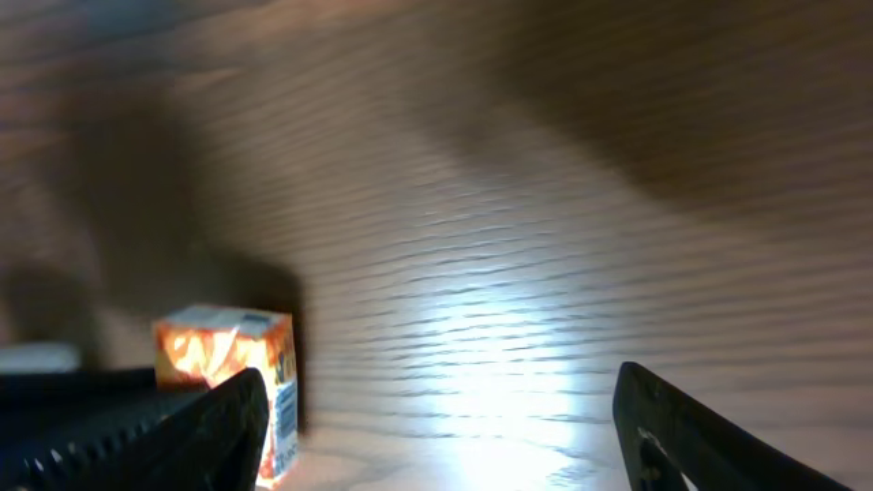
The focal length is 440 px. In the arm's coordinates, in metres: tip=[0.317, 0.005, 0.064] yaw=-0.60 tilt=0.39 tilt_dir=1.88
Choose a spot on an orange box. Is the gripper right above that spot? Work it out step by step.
Orange box: at (216, 340)
Going straight down, the gripper lands at: (495, 299)
Gap right in the image ≈ -0.102 m
Gap up in the image ≈ -0.018 m
Image right, in the arm's axes = (cos(yaw), sin(yaw)) = (cos(-0.60), sin(-0.60)) = (0.825, -0.565)
Image up, in the arm's axes = (-sin(yaw), cos(yaw)) = (0.565, 0.825)
Move = gap right × image right + gap up × image up = -0.102 × (0.825, -0.565) + (-0.018) × (0.565, 0.825) = (-0.094, 0.043) m
New position = tip + move = (0.317, 0.005) + (-0.094, 0.043) = (0.223, 0.048) m
Distance to move = √((-0.094)² + 0.043²) = 0.103 m
Lined up (within 0.02 m)? 0.103 ≥ 0.02, so no
